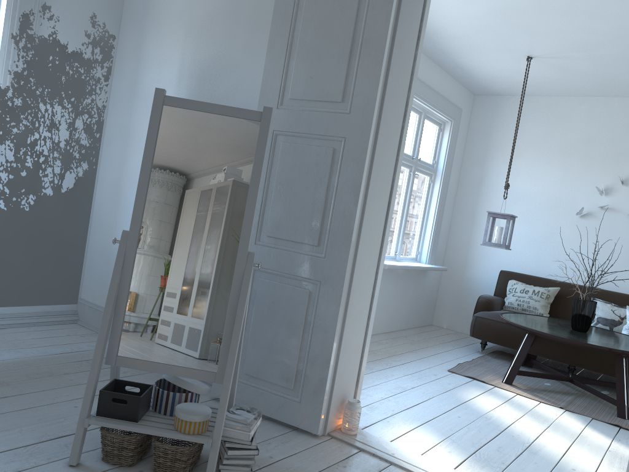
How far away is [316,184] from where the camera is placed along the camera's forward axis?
2724 millimetres

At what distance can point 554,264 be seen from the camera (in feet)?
19.4

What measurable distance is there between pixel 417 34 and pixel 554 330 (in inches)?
106

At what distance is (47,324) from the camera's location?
3.85 m

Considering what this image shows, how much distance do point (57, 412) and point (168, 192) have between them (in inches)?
46.2

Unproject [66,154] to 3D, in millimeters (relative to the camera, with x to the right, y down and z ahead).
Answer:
(-1490, -548, 3266)

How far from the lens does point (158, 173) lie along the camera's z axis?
2225mm

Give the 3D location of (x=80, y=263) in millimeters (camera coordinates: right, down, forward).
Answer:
(-1489, 114, 3461)

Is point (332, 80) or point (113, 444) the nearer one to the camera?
point (113, 444)

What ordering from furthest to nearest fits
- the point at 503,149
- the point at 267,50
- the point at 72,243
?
the point at 503,149 → the point at 72,243 → the point at 267,50

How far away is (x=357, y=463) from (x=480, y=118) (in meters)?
4.99

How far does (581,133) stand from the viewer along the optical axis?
581 cm

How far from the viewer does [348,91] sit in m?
2.67

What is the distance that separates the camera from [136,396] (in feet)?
6.94

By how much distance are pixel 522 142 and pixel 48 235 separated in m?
5.02

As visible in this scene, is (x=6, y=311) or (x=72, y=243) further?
(x=6, y=311)

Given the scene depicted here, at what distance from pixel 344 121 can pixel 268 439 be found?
1.58 m

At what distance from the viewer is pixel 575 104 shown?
5.86m

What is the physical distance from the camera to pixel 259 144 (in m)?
2.22

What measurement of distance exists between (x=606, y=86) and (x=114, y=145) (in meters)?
4.64

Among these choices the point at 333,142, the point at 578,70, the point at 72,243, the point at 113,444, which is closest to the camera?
the point at 113,444

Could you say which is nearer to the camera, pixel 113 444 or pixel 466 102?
pixel 113 444

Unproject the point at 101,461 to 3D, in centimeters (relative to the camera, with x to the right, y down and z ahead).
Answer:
(-83, 84, 213)
